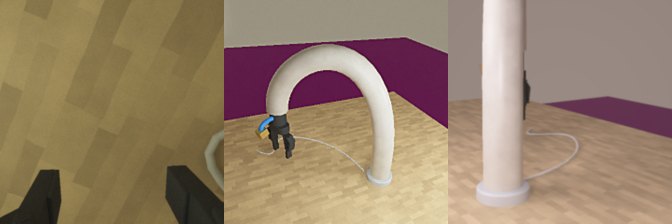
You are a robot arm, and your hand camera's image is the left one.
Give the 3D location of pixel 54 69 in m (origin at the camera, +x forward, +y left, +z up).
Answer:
(0.165, 0.039, 0.029)

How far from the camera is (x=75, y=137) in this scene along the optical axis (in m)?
0.178

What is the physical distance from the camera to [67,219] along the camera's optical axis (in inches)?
7.68

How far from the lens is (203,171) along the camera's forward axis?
0.190 m

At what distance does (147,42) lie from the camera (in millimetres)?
164

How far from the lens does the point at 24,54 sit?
0.162 meters

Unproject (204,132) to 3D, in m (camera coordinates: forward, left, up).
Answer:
(0.182, -0.066, -0.015)

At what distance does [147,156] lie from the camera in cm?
18.4

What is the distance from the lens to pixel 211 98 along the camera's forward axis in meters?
0.175

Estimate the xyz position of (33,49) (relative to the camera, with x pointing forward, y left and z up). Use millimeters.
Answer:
(161, 53, 42)

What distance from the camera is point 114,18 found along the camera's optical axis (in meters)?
0.159

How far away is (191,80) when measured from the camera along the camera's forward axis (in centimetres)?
17.2
